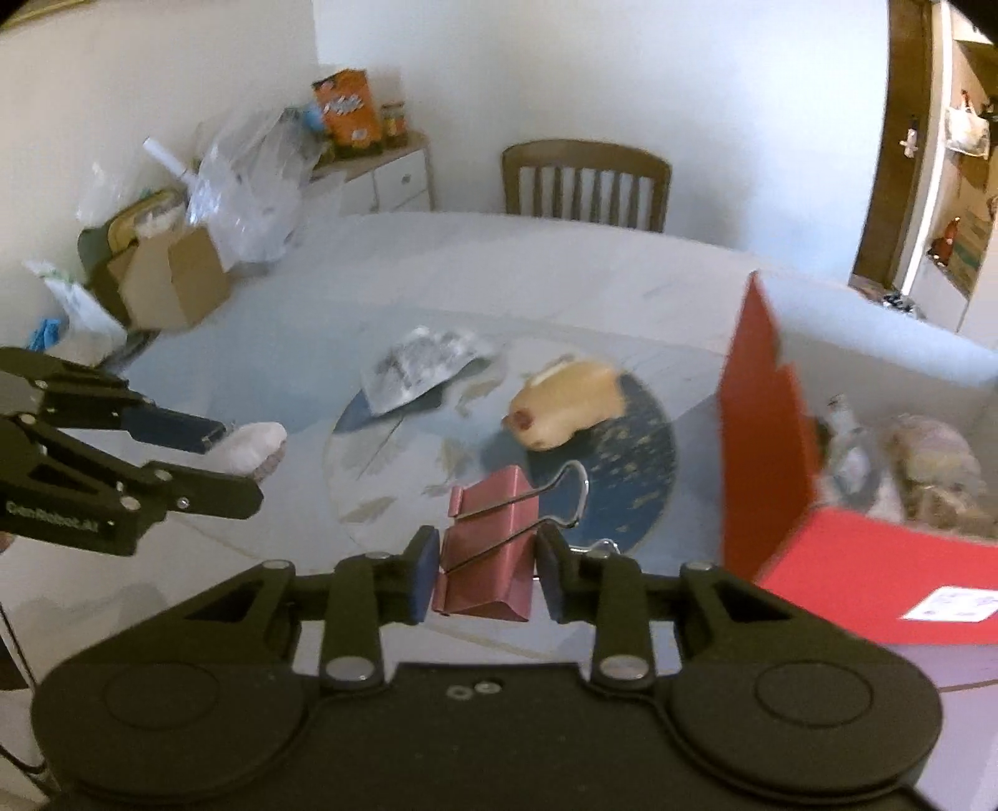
Sliding the tan toy over to the pink binder clip would move it in the image in this vertical direction: down.
Compared with the pink binder clip, the tan toy is, in distance from the camera, farther.
